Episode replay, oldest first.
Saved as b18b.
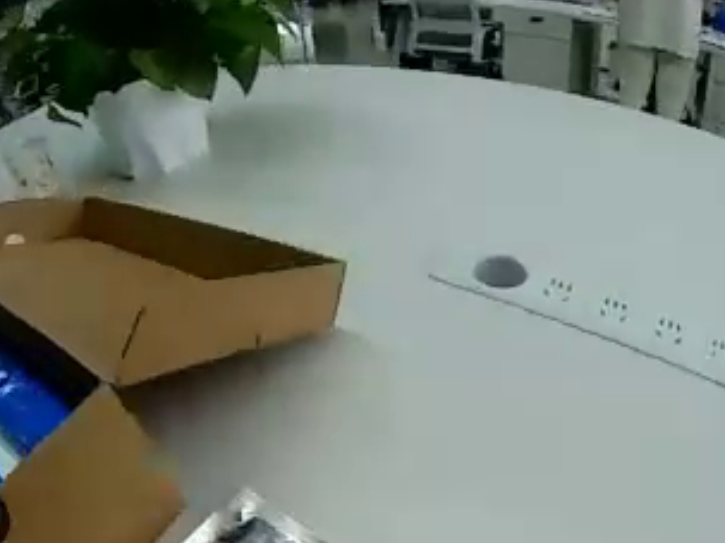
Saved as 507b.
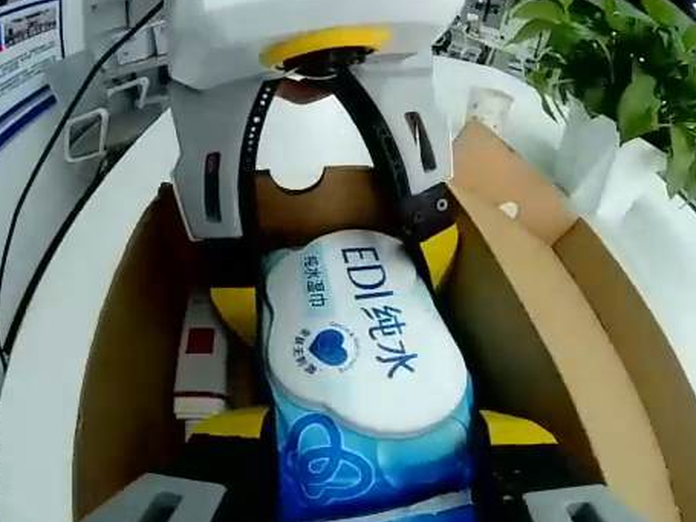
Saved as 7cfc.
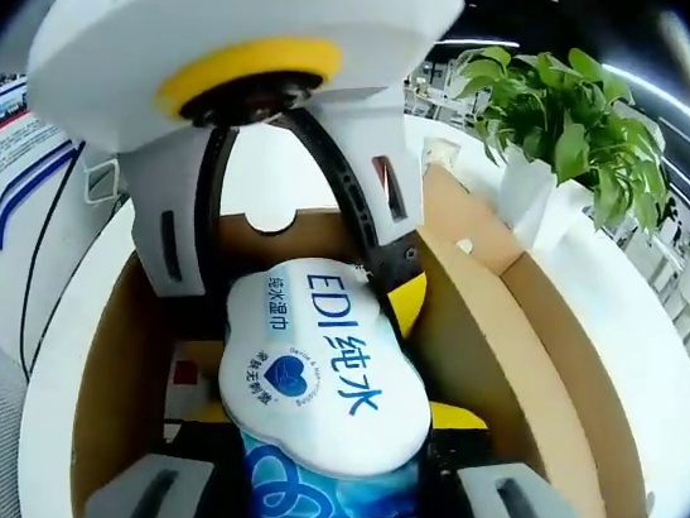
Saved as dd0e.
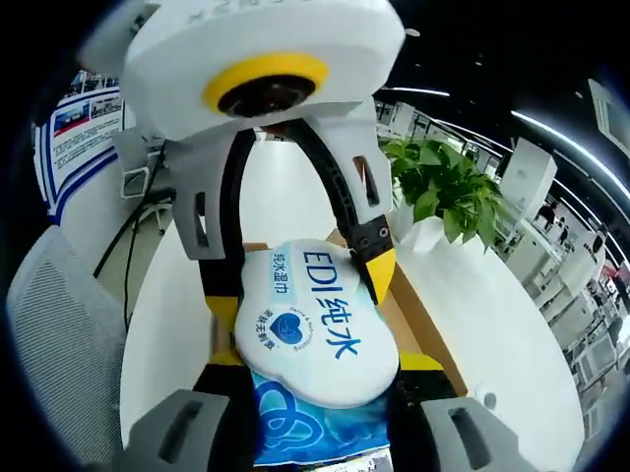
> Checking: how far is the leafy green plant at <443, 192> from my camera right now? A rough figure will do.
16 inches
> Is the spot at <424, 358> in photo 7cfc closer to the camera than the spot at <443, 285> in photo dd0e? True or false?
true
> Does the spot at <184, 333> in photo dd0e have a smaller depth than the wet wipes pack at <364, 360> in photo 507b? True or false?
false
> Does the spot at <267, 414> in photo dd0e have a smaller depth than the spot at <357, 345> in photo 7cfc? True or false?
true
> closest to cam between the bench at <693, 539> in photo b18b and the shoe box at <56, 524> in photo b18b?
the shoe box
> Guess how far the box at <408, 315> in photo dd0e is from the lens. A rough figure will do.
13 inches
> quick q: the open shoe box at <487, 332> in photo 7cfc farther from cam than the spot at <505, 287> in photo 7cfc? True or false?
false
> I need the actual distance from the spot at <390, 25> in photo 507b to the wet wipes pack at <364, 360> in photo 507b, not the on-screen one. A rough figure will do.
4 inches
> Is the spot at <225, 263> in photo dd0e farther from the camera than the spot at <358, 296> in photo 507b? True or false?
false
